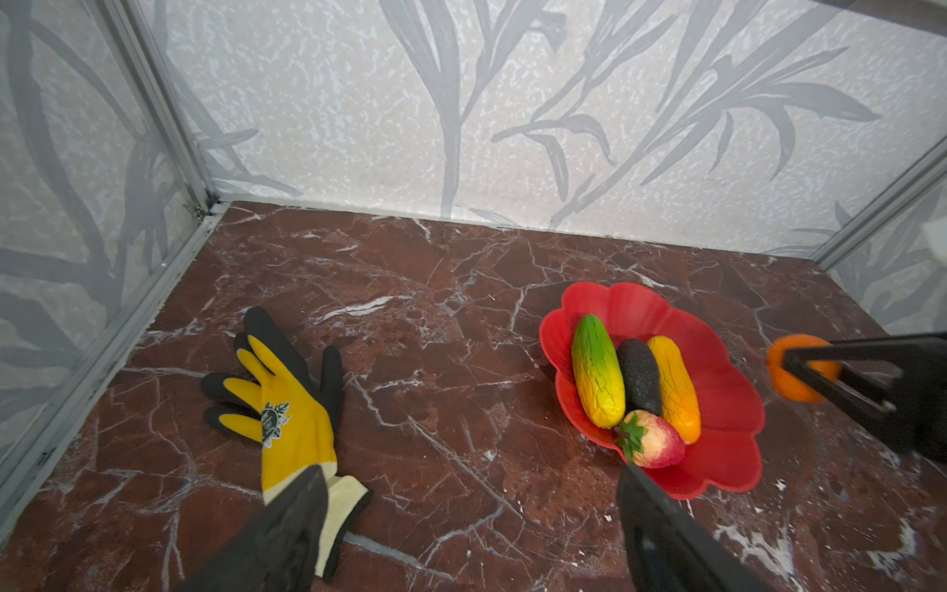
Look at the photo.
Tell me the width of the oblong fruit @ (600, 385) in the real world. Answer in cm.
I'd estimate 4.9 centimetres.
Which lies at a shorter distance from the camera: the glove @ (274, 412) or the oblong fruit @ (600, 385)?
The glove is the nearer one.
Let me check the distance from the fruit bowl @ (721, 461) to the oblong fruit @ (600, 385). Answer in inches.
Close to 5.5 inches.
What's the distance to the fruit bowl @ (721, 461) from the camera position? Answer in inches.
I'd estimate 13.5 inches.
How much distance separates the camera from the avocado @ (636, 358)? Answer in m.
Looks like 0.385 metres.
